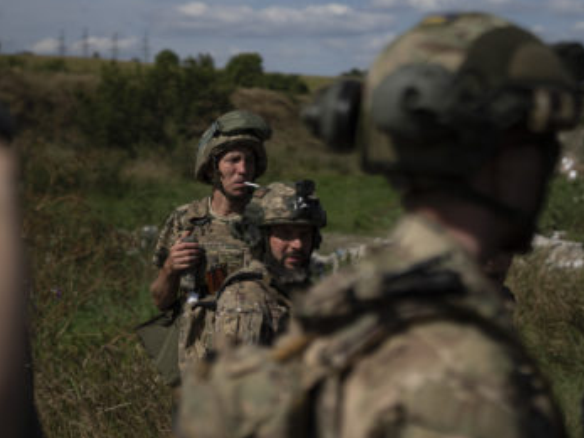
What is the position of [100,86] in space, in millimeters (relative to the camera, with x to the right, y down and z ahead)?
(-6985, -4825, 35847)

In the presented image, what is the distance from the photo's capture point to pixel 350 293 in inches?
84.6

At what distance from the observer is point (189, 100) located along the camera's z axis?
3535 centimetres

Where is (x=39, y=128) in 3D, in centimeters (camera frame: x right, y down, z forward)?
(-646, -231, 2506)

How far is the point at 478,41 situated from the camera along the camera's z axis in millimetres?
2372

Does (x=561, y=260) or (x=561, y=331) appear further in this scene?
(x=561, y=260)

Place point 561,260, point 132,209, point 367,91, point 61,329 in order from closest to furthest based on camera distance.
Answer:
1. point 367,91
2. point 61,329
3. point 561,260
4. point 132,209

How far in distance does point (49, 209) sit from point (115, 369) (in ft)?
13.4

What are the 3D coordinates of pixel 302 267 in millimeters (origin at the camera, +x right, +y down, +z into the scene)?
(55, 273, 5722)

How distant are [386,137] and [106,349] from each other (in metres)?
5.88

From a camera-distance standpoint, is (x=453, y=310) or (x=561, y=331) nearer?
(x=453, y=310)

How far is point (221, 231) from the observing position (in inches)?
261

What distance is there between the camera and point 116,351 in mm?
7803

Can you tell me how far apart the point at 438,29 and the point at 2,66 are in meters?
43.8

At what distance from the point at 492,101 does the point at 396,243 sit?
381 mm

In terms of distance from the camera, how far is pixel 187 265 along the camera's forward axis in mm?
6214

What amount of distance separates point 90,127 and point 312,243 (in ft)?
92.0

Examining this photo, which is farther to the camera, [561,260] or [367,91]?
[561,260]

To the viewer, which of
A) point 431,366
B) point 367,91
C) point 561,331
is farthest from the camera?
point 561,331

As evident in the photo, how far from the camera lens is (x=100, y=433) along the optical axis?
6533 mm

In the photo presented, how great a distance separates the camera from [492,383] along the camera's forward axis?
1.96 metres

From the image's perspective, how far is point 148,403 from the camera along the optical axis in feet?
22.7

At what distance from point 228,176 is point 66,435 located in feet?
6.70
